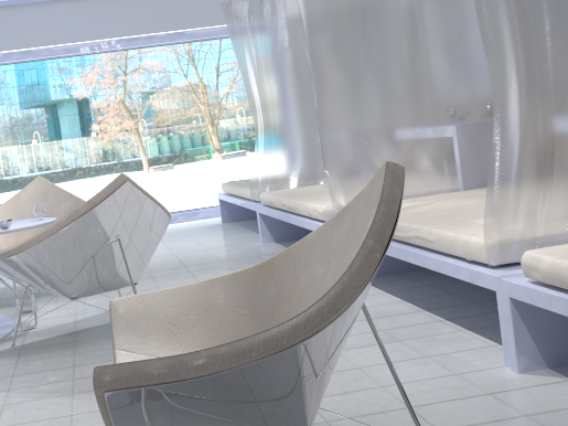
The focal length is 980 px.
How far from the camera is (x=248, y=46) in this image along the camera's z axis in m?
7.41

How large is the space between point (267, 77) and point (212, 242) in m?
1.47

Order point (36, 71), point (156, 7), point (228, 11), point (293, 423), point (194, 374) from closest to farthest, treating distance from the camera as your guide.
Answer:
1. point (194, 374)
2. point (293, 423)
3. point (228, 11)
4. point (156, 7)
5. point (36, 71)

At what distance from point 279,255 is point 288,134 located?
4989mm

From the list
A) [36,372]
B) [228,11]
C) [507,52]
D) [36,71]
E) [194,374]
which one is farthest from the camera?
[36,71]

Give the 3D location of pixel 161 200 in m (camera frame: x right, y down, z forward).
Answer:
(-1.50, -0.16, 11.93)

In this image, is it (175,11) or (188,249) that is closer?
(188,249)

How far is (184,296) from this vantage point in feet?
8.64

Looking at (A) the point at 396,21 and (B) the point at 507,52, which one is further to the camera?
(A) the point at 396,21

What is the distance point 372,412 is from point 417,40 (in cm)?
293

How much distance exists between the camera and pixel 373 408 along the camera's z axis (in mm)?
2967

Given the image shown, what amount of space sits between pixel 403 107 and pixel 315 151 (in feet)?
7.37

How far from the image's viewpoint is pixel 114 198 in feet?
14.0

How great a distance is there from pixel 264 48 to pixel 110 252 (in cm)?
343

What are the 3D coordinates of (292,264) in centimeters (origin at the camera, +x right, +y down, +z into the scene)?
(2, 13, 255)

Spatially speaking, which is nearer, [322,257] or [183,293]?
[322,257]

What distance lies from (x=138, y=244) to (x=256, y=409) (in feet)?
8.70

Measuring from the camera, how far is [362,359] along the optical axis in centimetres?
358

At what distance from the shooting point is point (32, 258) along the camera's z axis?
4.28 metres

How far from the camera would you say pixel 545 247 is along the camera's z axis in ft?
10.0

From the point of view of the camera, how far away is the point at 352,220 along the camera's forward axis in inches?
93.0

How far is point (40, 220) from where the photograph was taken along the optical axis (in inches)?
208

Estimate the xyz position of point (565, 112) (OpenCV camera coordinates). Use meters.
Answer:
(0.90, -0.33, 3.23)
